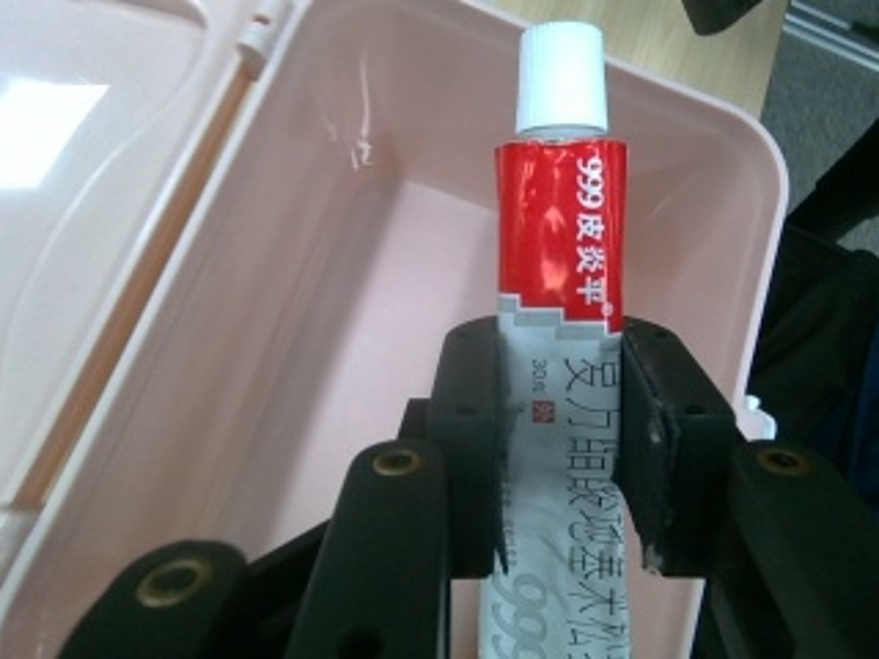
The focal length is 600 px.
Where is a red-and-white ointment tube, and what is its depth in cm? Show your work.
Location: (553, 613)
Edge pixels: (501, 340), (619, 340)
Apparent size = 619 - 501 = 118 px
Physical size ≈ 1.9 cm
Depth = focal length × physical size / apparent size = 600 × 1.9 / 118 = 9.7 cm
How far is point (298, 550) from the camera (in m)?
0.069
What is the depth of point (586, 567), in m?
0.095
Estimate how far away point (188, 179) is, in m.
0.165
